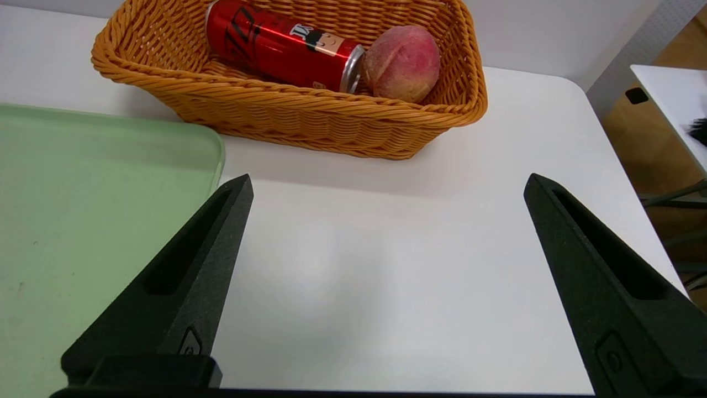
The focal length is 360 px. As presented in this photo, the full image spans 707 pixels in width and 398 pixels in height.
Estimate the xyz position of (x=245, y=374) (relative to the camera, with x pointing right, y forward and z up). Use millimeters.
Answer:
(-71, 229, -109)

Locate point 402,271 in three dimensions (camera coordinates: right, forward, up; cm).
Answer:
(3.7, 28.8, -5.4)

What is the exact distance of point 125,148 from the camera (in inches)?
12.55

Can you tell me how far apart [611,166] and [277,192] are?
14.09 inches

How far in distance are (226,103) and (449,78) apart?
0.655 ft

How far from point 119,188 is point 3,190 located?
8.3cm

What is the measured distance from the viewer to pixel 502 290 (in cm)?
28.8

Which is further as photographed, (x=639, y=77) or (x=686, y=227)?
(x=686, y=227)

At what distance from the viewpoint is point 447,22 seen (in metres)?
0.366

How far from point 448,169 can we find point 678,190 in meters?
1.369

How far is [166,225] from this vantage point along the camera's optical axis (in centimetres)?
28.2

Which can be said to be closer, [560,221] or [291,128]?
[560,221]

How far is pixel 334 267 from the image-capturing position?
11.10 inches

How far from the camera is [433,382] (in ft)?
0.789

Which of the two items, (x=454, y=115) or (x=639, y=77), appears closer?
(x=454, y=115)

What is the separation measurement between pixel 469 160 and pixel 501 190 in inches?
1.79

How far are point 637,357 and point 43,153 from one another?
40.8 cm

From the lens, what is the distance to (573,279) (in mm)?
95

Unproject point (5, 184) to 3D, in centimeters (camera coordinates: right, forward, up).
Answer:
(-28.0, 28.5, 1.5)

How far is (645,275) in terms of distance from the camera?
82mm

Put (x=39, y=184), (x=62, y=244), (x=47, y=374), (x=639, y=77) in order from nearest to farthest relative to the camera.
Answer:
(x=47, y=374)
(x=62, y=244)
(x=39, y=184)
(x=639, y=77)

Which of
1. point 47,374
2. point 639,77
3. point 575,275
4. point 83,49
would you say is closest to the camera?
point 575,275

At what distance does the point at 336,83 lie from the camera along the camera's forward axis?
33.8 cm
